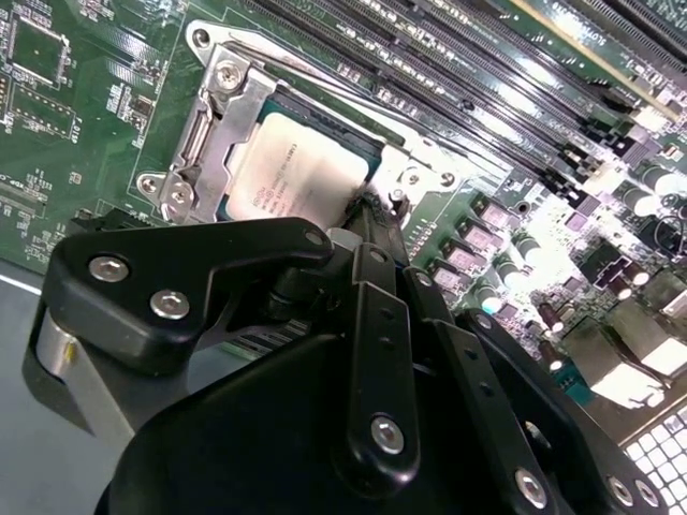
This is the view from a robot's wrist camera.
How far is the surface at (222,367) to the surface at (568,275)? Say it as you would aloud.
Sixteen centimetres.
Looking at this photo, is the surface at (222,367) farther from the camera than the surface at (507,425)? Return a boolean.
True
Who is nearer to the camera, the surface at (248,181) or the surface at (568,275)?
The surface at (248,181).
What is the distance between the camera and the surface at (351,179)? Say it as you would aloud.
Fifteen centimetres.
